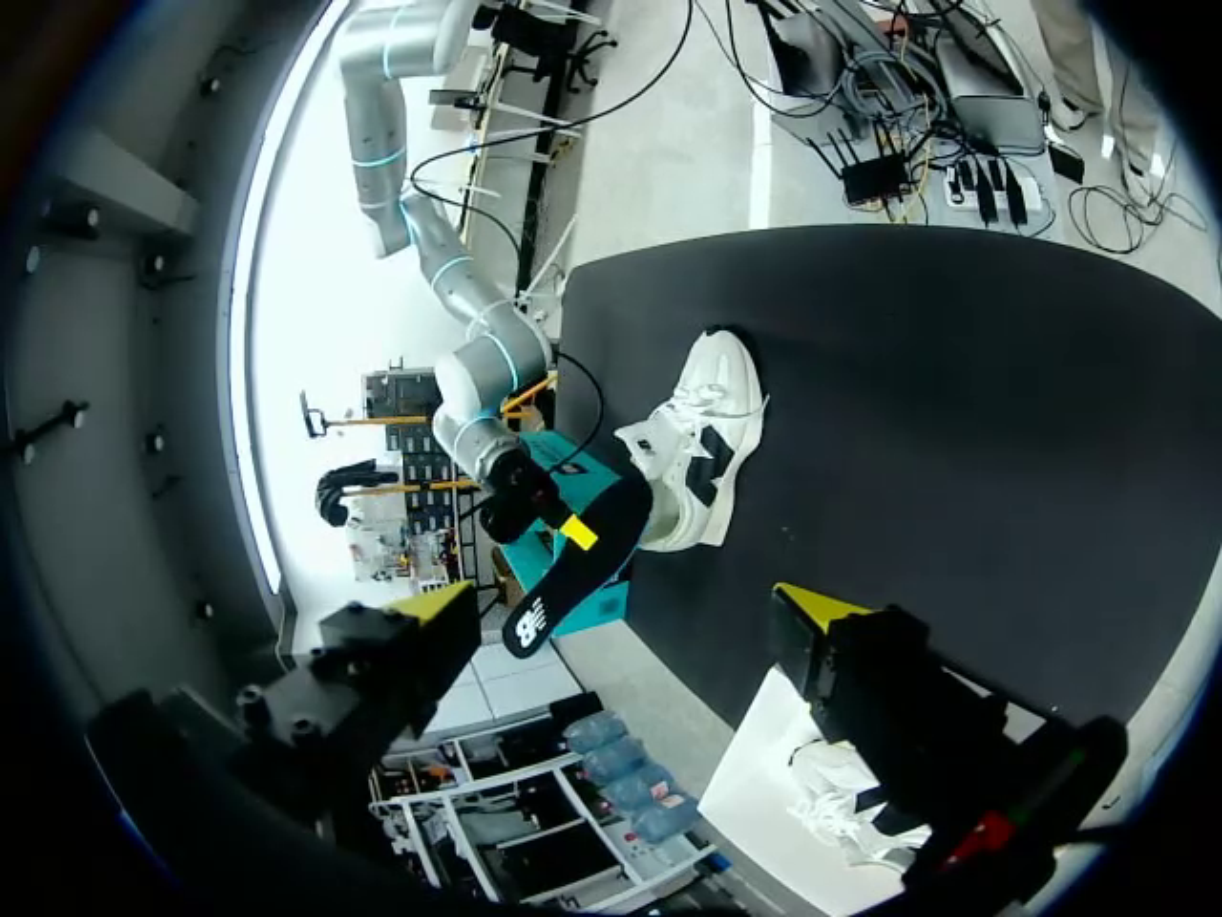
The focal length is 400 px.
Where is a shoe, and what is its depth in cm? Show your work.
Location: (694, 444)
Endpoints: (647, 548), (726, 331)
Size in pixels = sqrt((726 - 647)**2 + (548 - 331)**2) = 231 px
Physical size ~ 28.0 cm
Depth = focal length * physical size / size in pixels = 400 * 28.0 / 231 = 48.5 cm
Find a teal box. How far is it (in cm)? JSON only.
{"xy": [583, 478], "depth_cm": 71.0}
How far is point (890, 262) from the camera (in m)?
0.296
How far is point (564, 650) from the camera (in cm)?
313.8
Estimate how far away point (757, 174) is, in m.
1.203
